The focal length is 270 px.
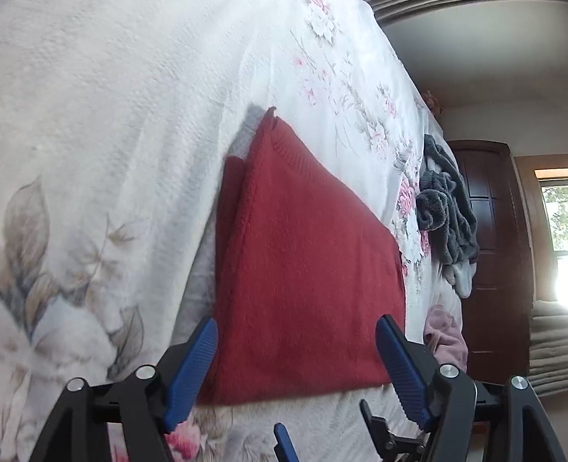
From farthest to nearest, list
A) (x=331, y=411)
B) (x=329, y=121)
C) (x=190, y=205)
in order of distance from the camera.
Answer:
(x=329, y=121), (x=331, y=411), (x=190, y=205)

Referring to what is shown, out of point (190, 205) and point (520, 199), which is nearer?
point (190, 205)

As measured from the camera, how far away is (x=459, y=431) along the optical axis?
4.1 centimetres

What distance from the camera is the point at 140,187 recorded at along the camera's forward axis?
16.2 centimetres

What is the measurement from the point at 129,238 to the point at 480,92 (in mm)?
2386

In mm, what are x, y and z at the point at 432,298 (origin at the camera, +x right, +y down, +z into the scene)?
(552, 245, 862)

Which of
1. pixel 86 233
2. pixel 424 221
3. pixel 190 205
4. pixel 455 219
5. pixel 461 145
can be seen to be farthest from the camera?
pixel 461 145

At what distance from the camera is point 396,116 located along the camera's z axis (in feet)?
2.46

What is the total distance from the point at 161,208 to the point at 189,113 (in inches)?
3.55

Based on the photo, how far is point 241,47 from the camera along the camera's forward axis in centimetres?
27.3

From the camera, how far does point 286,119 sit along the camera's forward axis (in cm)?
33.4

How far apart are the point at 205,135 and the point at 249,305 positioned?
0.15 m

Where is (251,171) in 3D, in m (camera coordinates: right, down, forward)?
(-0.030, -0.055, 0.244)

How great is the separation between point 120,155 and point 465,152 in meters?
1.90

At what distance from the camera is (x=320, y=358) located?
288mm

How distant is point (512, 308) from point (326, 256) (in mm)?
1367

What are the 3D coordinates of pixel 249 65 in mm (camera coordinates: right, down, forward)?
(-45, -205, 283)

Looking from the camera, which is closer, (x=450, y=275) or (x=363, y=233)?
(x=363, y=233)

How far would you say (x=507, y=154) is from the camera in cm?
128.1

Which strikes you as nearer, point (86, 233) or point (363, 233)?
point (86, 233)

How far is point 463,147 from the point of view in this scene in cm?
144.3

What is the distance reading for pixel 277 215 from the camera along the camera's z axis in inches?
10.49

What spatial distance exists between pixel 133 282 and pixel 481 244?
1583 mm
